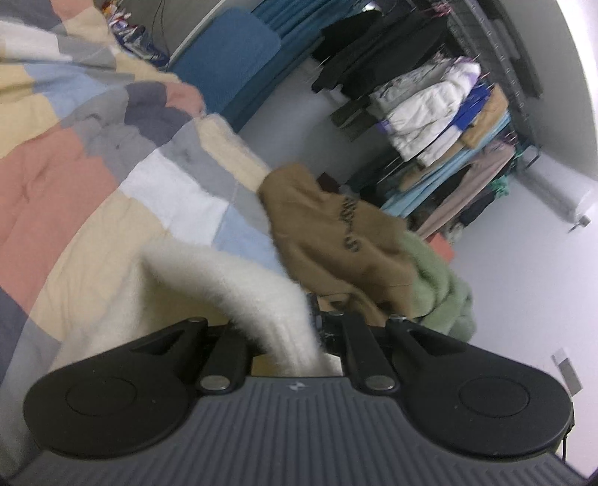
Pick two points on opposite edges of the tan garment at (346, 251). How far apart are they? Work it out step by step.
Physical size ~ 41.4 cm
Opposite edges: (264, 207), (411, 286)
Size in the image = sqrt((411 - 264)**2 + (286 - 207)**2) = 167 px
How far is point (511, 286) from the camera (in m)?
1.828
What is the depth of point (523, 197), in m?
2.120
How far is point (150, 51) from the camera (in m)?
1.065
